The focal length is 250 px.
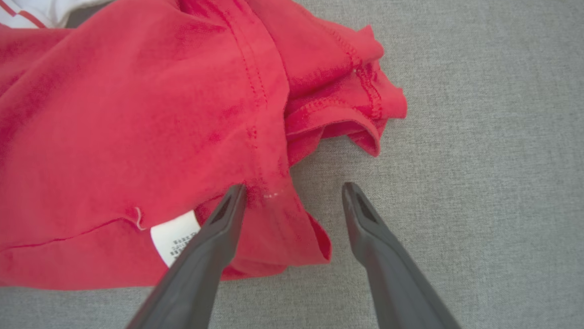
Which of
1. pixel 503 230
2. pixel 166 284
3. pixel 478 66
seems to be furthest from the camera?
pixel 478 66

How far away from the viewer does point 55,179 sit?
0.145 meters

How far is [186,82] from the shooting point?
0.136 m

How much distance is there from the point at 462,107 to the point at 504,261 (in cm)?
9.0

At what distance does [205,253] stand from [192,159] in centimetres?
7.4

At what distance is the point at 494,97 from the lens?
0.465 ft

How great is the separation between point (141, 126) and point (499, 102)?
8.10 inches

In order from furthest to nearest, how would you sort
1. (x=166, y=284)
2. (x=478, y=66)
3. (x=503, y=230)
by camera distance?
1. (x=478, y=66)
2. (x=503, y=230)
3. (x=166, y=284)

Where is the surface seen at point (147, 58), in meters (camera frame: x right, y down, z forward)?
(-0.079, -0.058, 0.140)

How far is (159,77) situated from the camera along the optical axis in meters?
0.138

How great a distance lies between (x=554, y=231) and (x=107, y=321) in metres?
0.260

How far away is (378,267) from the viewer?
6.9 centimetres

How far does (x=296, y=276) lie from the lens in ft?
0.420

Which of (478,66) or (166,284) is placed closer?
(166,284)

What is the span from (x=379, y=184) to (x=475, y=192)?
5.4 centimetres

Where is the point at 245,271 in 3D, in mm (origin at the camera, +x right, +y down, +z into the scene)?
(-24, 56, 124)

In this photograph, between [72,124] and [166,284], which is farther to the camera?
[72,124]

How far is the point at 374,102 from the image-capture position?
0.444 feet

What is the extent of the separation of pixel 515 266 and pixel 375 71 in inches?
5.27

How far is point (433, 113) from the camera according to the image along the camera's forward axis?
0.141 meters

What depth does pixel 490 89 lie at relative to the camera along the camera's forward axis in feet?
0.469

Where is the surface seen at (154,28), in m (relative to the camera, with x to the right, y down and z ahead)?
(-0.075, -0.074, 0.140)
